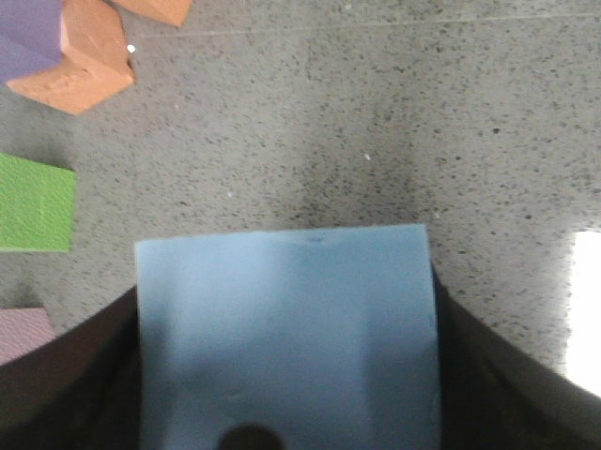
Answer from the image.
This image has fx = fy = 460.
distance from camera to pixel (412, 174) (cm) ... 25.4
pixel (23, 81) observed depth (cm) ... 29.9
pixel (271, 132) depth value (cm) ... 29.1
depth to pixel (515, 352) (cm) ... 8.1
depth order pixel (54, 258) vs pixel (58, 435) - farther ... pixel (54, 258)
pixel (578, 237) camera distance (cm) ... 22.0
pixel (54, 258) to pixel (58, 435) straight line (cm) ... 31.2
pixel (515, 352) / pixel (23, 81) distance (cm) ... 32.5
